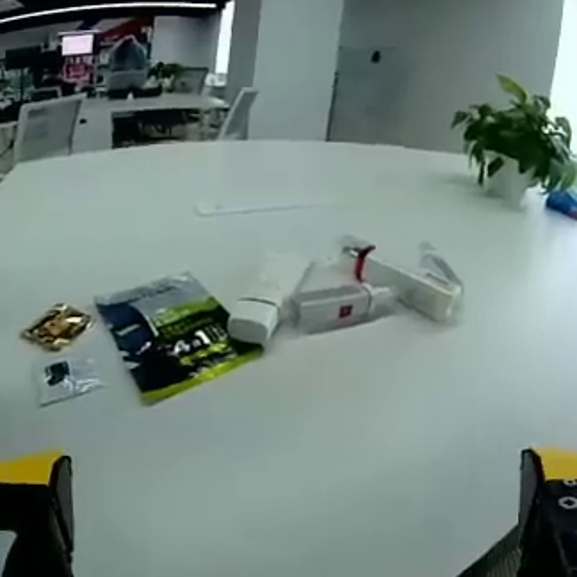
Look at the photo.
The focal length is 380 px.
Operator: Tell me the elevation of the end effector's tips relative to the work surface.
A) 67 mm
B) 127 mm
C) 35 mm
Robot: B) 127 mm
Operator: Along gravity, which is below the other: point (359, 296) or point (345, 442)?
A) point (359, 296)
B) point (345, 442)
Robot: B) point (345, 442)
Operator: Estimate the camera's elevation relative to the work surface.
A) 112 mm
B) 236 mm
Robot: B) 236 mm
